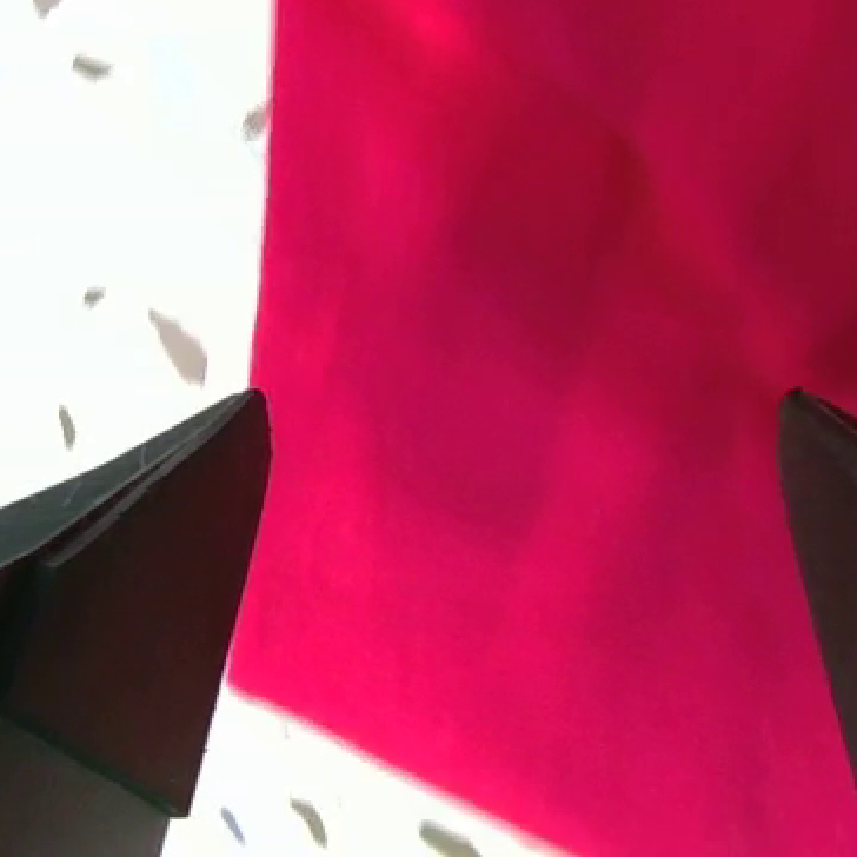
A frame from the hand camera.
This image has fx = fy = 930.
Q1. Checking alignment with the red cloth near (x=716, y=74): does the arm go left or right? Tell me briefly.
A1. right

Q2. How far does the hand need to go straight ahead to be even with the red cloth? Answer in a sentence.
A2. I'd say 1.1 in.

